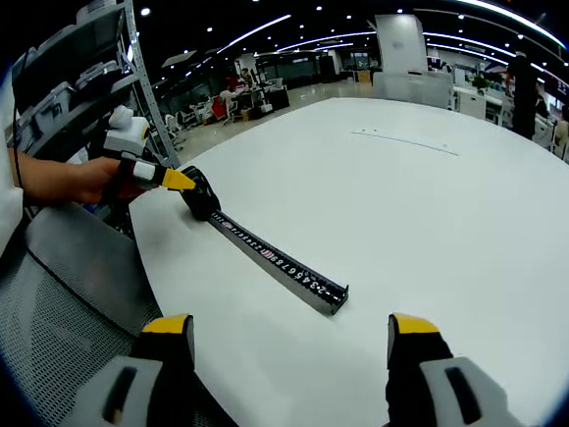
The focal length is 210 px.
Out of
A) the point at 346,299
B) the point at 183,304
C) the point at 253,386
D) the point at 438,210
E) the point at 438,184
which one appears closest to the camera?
the point at 253,386

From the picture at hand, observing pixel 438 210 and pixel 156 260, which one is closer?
pixel 438 210

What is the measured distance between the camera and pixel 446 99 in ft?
2.317

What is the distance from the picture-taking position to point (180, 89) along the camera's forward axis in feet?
16.137

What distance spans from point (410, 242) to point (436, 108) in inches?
35.90

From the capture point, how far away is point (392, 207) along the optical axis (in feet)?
0.867

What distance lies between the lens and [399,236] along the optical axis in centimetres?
22.4

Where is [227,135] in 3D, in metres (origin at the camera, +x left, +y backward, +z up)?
(1.101, -3.668, 1.482)

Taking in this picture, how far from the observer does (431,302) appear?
15.0 centimetres

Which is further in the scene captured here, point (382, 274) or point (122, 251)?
point (122, 251)

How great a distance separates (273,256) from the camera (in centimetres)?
23.4

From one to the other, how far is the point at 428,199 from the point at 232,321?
310 mm

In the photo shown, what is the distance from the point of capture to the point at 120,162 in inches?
9.22

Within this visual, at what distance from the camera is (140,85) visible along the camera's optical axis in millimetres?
729

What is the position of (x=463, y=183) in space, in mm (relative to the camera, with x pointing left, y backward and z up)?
(-320, -266, 58)

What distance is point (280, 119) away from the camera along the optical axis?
0.831m

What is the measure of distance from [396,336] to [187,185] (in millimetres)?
305

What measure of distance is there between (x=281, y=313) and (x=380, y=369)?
0.109 metres

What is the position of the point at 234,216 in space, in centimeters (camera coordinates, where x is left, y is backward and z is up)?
(8.1, -33.2, -0.5)

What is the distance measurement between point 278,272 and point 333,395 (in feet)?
0.451

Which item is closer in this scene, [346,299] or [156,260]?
[346,299]

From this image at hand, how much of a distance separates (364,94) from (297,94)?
1851 mm

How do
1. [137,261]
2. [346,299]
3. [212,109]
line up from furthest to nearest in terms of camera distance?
[212,109] → [137,261] → [346,299]
